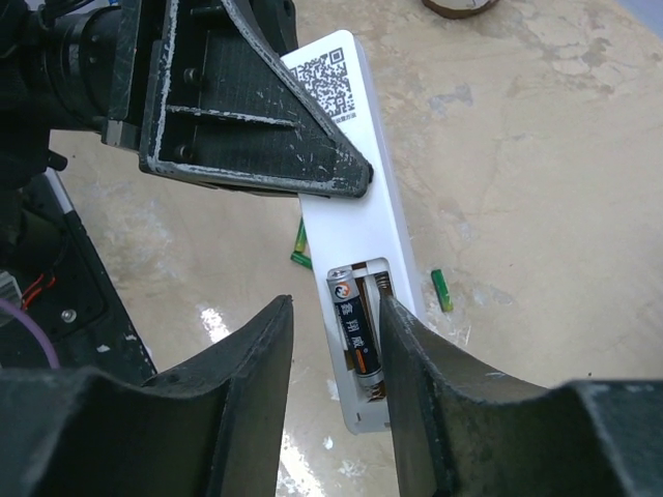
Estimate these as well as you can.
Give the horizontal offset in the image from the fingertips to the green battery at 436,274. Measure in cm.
Right by 10.0 centimeters
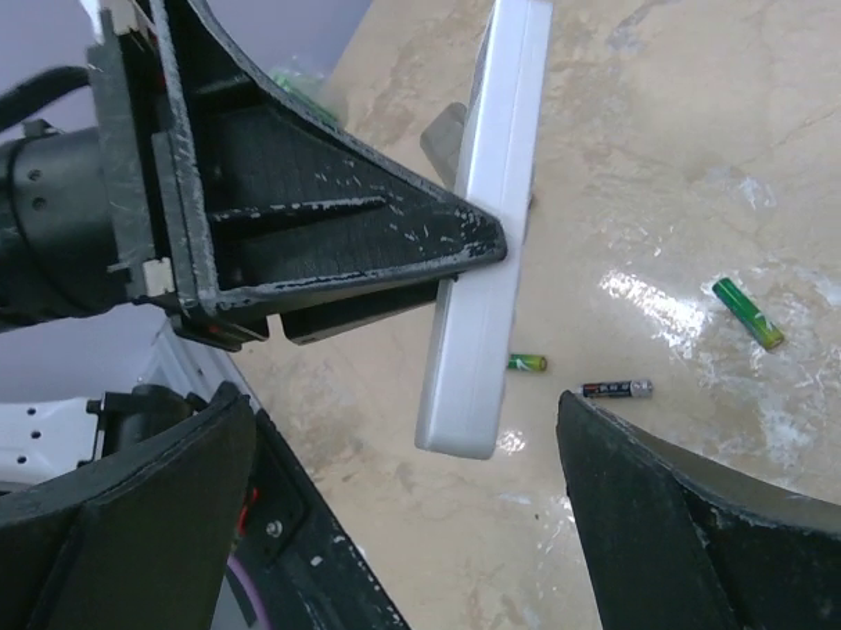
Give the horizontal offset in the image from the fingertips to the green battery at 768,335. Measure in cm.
Right by 18.1 centimeters
